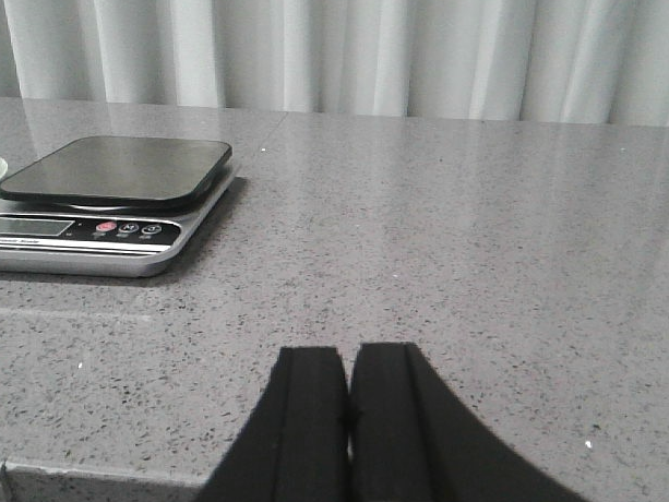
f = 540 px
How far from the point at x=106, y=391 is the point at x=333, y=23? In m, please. Roughly 0.63 metres
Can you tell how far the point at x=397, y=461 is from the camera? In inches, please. Roughly 3 inches
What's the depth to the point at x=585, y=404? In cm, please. Roughly 25 centimetres
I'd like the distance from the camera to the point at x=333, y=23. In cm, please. Roughly 74 centimetres
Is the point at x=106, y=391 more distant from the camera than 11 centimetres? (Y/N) Y
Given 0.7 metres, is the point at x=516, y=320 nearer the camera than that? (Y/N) Y
